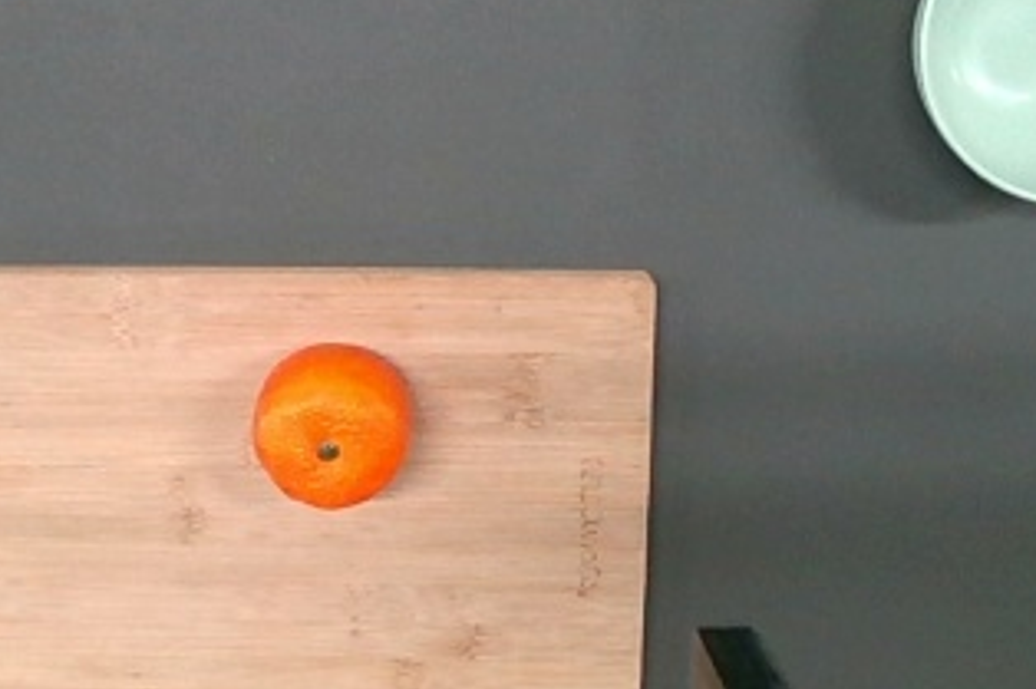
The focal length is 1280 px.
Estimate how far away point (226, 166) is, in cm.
58.1
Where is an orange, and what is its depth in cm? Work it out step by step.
Position in the image: (334, 400)
Edges: (333, 344), (333, 506)
Span in pixels = 506 - 344 = 162 px
True span ≈ 7.0 cm
Distance = focal length × true span / span in pixels = 1280 × 7.0 / 162 = 55.3 cm
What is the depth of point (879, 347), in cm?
58.6
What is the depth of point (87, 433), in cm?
59.4
